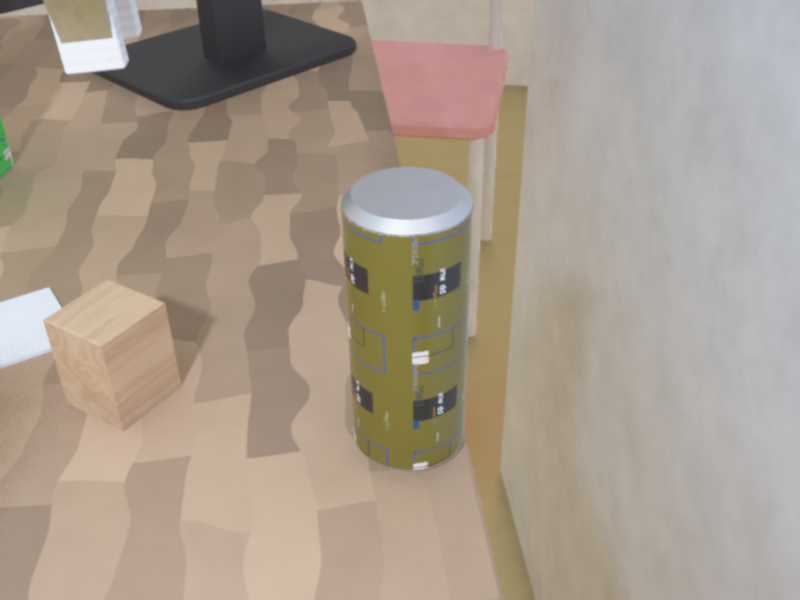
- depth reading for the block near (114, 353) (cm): 41.8
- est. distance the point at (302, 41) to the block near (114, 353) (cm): 54.2
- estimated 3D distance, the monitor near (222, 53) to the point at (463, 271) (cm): 54.8
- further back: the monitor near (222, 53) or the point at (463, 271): monitor near (222, 53)
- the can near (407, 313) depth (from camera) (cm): 35.9
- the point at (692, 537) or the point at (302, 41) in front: point at (692, 537)
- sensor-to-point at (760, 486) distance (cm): 57.2
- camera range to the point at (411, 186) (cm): 36.2
